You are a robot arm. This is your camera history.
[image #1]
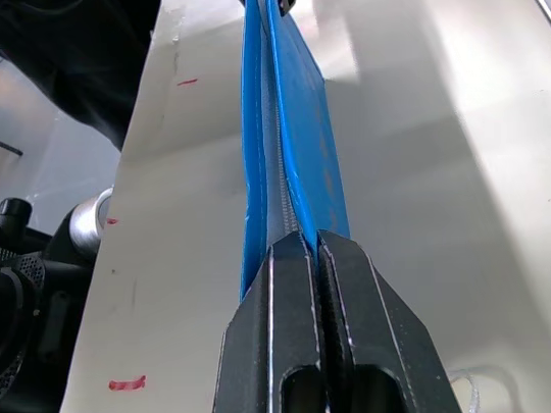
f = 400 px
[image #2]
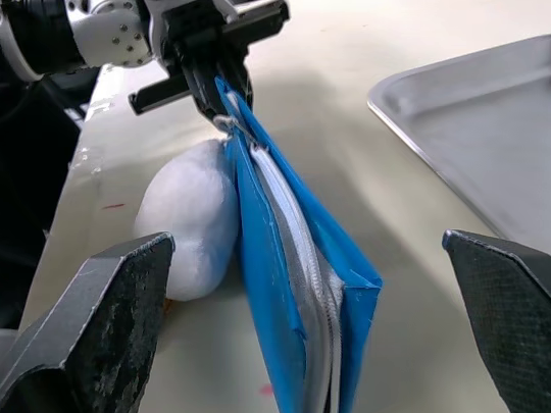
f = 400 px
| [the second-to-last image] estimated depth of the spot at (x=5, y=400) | 281mm. |
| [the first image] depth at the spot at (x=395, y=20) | 231mm. |
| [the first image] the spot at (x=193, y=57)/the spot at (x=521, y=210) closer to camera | The spot at (x=521, y=210). |
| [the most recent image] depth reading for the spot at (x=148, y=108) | 271mm. |
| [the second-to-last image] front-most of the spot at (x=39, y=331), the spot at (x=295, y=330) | The spot at (x=295, y=330). |
